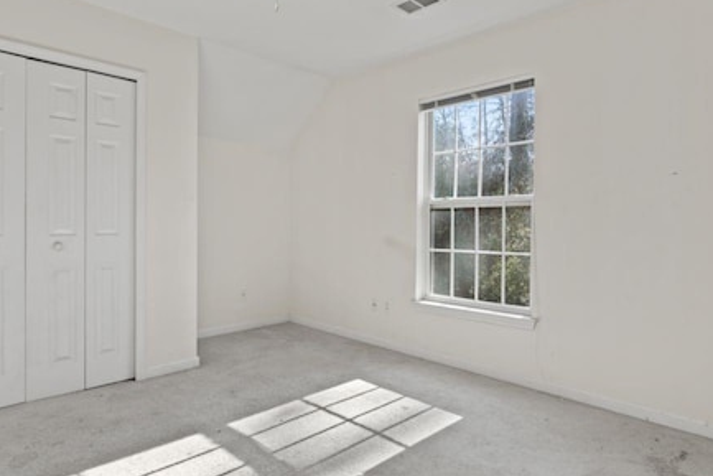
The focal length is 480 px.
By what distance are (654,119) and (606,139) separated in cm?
27

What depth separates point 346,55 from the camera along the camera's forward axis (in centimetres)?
393

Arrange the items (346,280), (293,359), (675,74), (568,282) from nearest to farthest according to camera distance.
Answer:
(675,74)
(568,282)
(293,359)
(346,280)

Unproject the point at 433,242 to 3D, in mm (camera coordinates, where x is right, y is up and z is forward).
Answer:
(645, -37, 3951)

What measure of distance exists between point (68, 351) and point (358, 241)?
2.40 meters

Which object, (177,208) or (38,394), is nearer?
(38,394)

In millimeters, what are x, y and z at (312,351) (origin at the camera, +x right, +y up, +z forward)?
(-375, -963, 4104)

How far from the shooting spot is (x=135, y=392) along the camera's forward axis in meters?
3.15

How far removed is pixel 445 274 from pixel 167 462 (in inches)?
94.3

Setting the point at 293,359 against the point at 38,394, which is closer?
the point at 38,394

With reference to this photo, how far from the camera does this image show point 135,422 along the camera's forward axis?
2710mm

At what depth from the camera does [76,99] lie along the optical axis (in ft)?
10.1

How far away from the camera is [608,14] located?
281cm

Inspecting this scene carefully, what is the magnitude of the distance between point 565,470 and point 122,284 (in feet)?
9.54

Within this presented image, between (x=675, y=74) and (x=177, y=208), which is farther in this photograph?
(x=177, y=208)

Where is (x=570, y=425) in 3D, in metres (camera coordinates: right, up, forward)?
(1.19, -1.04, 2.65)

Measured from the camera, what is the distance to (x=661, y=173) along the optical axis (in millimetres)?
2648

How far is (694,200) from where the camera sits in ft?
8.32

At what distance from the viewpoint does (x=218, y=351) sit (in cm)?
409

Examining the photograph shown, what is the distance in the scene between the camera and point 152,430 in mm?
2610

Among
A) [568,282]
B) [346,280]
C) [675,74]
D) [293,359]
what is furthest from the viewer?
[346,280]

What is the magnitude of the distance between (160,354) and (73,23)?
2.28 metres

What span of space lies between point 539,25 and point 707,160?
1347 millimetres
